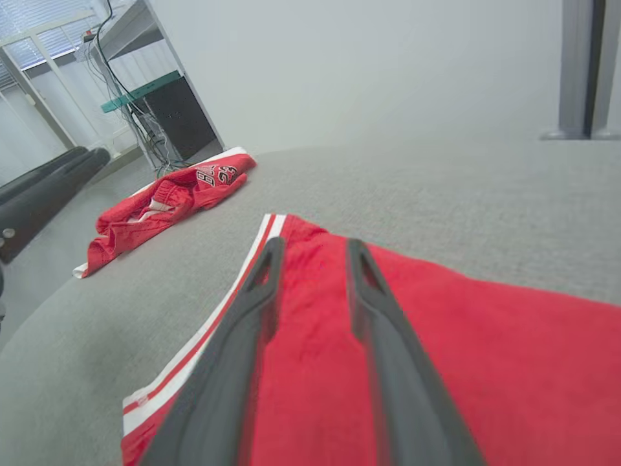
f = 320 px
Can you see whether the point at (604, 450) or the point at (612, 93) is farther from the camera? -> the point at (612, 93)
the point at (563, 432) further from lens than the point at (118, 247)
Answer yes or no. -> no
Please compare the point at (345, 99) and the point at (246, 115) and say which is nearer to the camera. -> the point at (345, 99)
